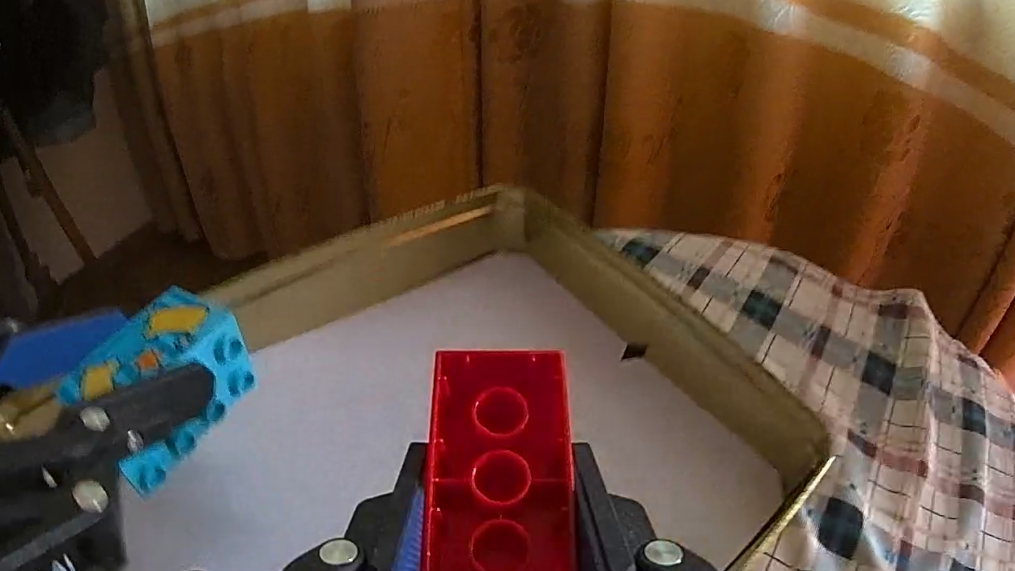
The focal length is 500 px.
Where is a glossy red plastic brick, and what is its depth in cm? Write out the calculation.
Location: (500, 475)
Edge pixels: (426, 486), (572, 486)
Span in the image = 572 − 426 = 146 px
Actual span ≈ 3.1 cm
Depth = focal length × actual span / span in the image = 500 × 3.1 / 146 = 10.6 cm
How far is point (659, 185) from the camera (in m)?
0.565
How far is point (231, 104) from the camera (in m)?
0.880
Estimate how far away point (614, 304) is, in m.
0.224
